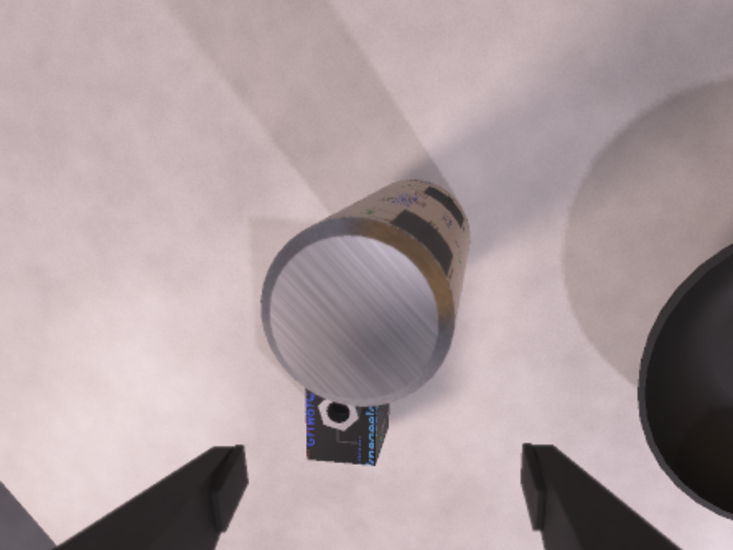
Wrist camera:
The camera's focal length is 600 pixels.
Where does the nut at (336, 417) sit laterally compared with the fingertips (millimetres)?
29 millimetres left
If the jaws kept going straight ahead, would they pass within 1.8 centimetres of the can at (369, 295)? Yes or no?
no
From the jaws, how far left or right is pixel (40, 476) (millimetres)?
215 millimetres left
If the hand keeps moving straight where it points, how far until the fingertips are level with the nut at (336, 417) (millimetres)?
115 millimetres
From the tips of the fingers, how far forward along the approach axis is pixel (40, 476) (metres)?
0.177 metres
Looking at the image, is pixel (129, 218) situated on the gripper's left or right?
left
